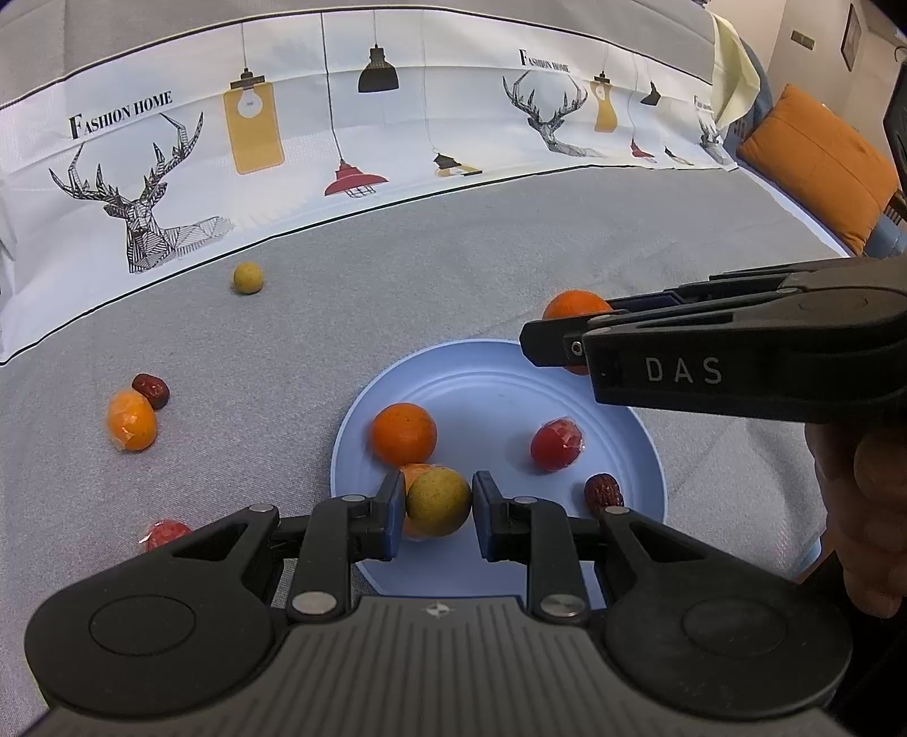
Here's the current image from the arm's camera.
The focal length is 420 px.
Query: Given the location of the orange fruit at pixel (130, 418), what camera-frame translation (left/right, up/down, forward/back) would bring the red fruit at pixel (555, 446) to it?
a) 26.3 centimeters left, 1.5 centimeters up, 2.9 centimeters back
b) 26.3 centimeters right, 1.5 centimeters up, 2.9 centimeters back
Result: a
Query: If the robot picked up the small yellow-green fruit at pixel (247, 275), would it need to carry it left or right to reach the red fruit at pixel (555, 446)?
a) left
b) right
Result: b
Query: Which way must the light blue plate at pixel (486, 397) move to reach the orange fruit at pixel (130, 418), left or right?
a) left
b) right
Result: a
